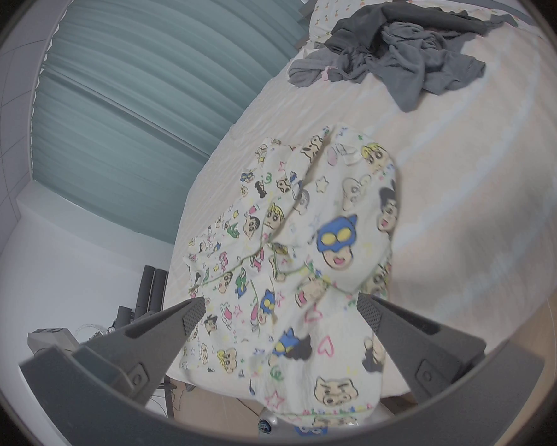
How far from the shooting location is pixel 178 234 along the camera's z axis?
3.394 feet

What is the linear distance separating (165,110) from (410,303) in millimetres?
1825

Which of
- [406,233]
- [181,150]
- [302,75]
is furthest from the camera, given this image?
[181,150]

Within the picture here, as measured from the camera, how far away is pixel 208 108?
3.882ft

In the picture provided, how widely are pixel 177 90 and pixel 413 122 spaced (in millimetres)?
1664

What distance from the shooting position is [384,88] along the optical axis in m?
0.201

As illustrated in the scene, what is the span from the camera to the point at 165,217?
6.394 ft

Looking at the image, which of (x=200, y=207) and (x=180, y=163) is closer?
(x=200, y=207)

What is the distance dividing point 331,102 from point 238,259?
0.397m

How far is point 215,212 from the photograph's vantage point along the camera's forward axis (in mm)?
556

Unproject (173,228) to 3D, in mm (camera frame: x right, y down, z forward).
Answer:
(-1520, 92, 2124)

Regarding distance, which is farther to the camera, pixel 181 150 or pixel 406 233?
pixel 181 150

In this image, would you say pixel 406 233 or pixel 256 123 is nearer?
pixel 406 233

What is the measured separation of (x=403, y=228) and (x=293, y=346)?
16.3 centimetres

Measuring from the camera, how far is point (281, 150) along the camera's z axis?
0.971ft

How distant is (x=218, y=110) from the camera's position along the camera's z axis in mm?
1217

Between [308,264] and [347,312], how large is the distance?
2.56 inches

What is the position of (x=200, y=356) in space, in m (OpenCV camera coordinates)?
(-0.185, 0.320, 0.301)

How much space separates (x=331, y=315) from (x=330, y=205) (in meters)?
0.129

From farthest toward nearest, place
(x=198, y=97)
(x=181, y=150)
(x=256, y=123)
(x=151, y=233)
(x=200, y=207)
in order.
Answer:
(x=151, y=233), (x=181, y=150), (x=198, y=97), (x=200, y=207), (x=256, y=123)

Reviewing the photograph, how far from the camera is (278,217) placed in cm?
26.1

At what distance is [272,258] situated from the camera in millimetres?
239

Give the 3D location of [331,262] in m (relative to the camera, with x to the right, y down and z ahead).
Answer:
(0.053, 0.039, 0.155)
